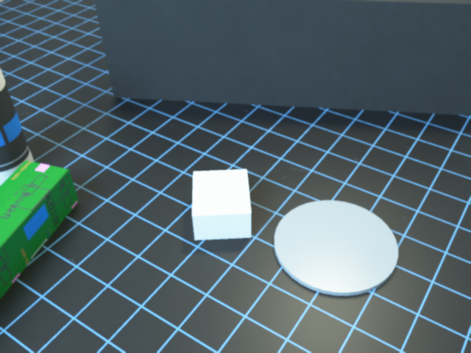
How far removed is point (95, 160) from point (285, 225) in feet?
0.659

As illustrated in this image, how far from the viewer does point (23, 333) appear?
344 mm

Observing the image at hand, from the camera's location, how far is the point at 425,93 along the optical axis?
524mm

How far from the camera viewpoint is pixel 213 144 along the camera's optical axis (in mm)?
504

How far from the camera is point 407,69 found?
0.509 meters

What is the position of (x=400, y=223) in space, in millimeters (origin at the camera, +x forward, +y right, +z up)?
(417, 137, -39)

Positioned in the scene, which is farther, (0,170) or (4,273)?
(0,170)

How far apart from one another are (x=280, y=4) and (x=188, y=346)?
1.062 feet

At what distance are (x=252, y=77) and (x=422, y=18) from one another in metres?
0.175

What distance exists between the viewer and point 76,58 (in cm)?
64.9

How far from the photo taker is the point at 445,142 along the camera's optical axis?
499 mm

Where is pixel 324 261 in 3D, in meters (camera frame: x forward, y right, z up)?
(0.382, 0.068, -0.065)

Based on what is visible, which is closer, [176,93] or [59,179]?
[59,179]

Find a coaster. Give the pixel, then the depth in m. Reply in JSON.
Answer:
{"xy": [335, 248], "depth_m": 0.392}

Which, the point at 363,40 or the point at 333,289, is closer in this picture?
the point at 333,289

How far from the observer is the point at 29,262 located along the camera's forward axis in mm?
390

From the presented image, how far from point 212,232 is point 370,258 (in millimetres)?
124

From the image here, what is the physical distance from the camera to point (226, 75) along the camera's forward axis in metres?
0.539
